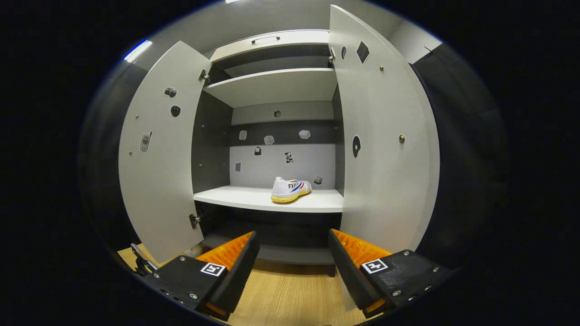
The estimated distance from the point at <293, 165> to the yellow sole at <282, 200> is 30 centimeters.
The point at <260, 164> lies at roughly 68 centimeters from the camera.
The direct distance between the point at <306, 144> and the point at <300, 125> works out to 11 centimeters.
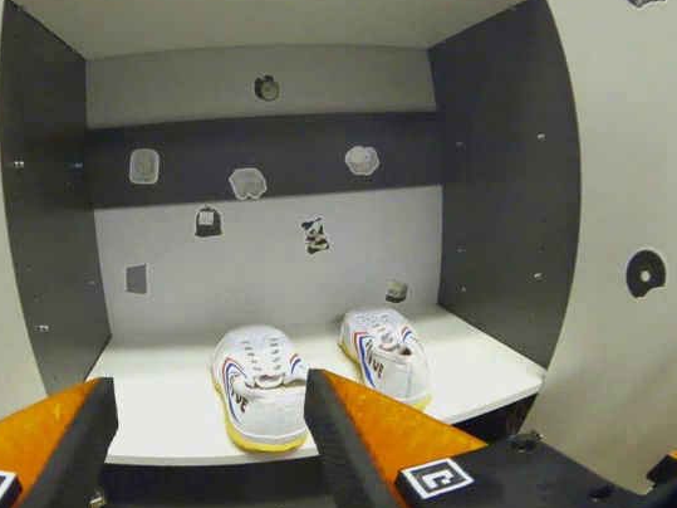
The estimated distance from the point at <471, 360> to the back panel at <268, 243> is 32 centimeters.
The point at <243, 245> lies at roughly 52 centimeters from the camera.
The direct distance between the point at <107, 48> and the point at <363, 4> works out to 31 centimeters.
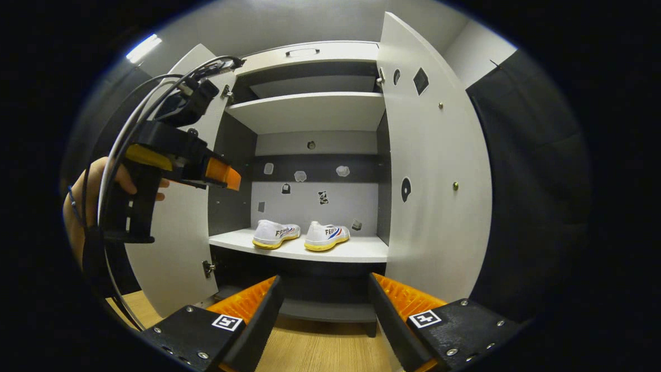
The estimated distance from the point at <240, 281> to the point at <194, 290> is 20 centimeters.
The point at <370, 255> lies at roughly 38 centimeters from the camera.
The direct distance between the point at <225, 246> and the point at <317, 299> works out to 32 centimeters.
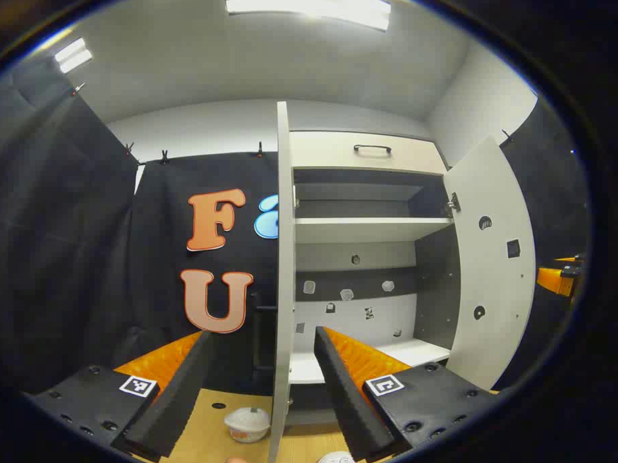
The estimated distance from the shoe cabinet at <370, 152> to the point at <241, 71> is 185 centimeters.
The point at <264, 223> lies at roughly 89 centimeters from the camera.
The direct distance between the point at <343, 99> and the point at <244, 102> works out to 108 centimeters.
